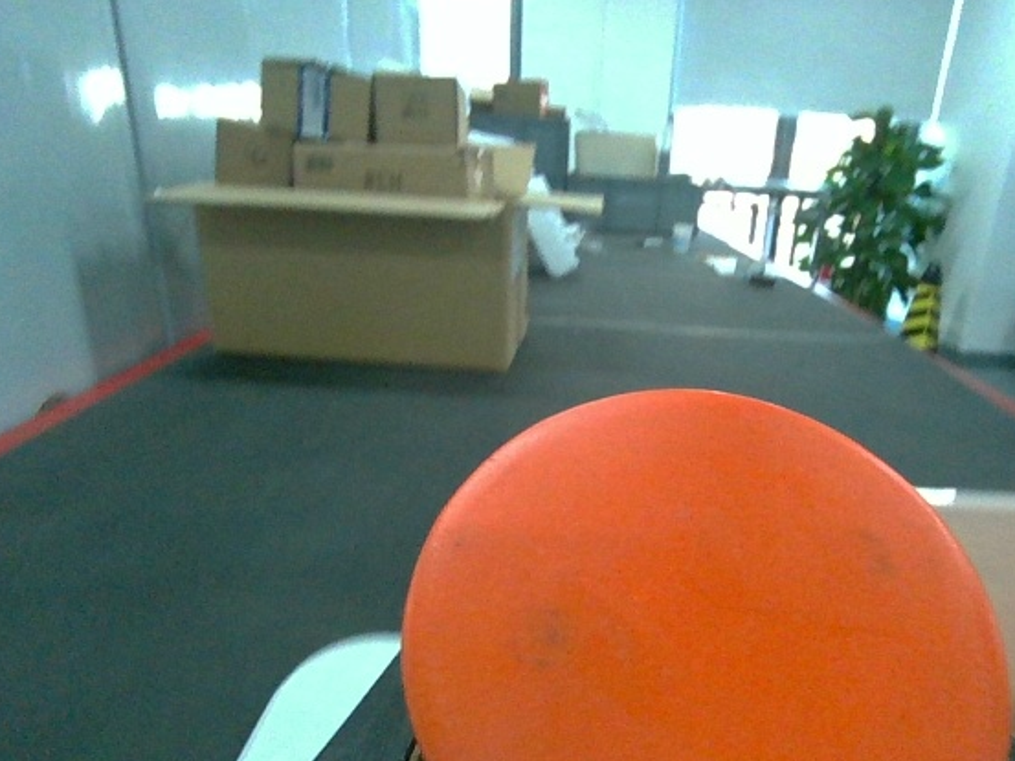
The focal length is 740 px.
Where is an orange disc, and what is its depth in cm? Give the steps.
Location: (703, 650)
Endpoints: (404, 634), (997, 634)
Size in pixels = 997 - 404 = 593 px
Physical size: about 5.1 cm
Distance from the camera = focal length * physical size / size in pixels = 740 * 5.1 / 593 = 6.4 cm
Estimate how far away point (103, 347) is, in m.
1.009
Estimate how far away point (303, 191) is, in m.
1.067
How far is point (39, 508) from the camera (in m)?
0.681
